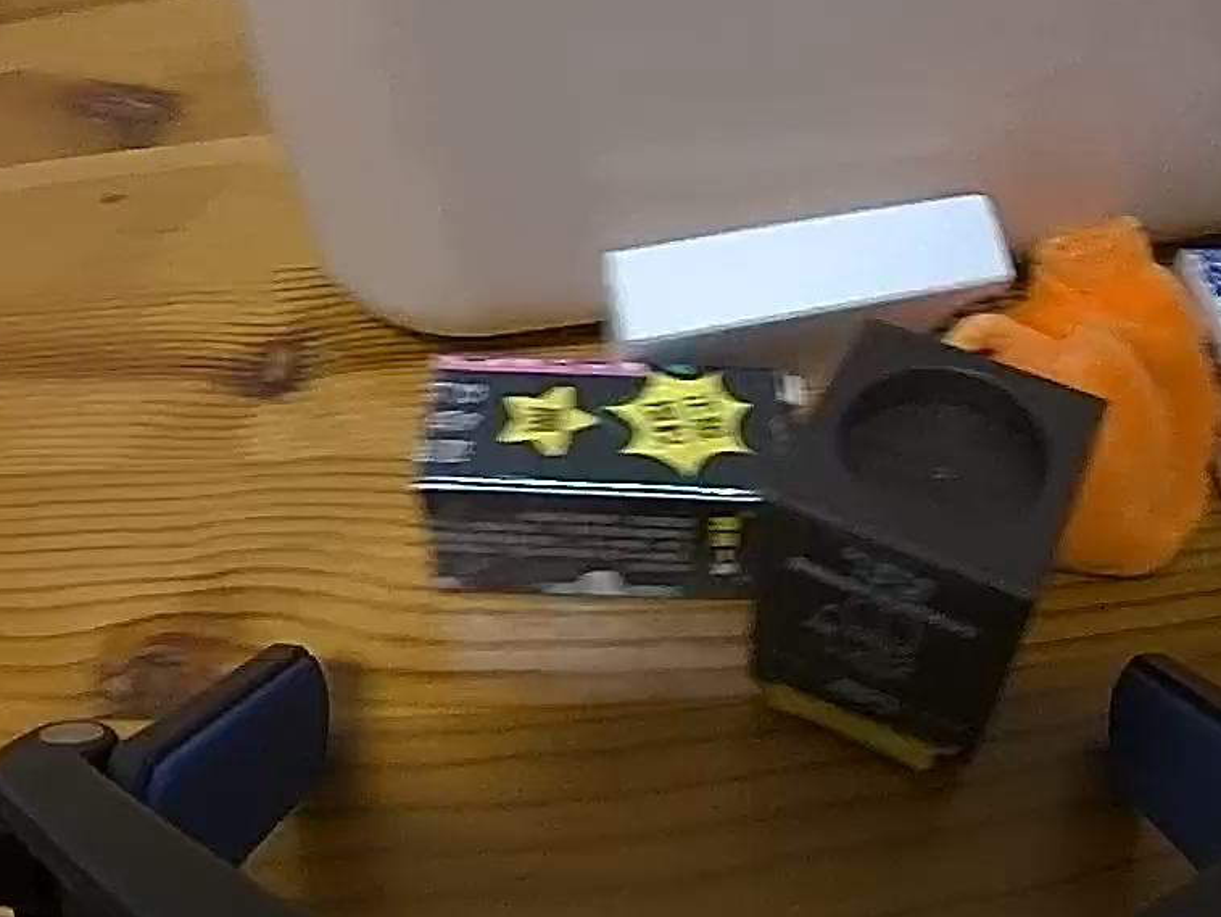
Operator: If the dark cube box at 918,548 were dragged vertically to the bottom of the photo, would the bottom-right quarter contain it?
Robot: Yes
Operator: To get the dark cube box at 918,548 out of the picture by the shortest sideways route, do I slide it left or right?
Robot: Right
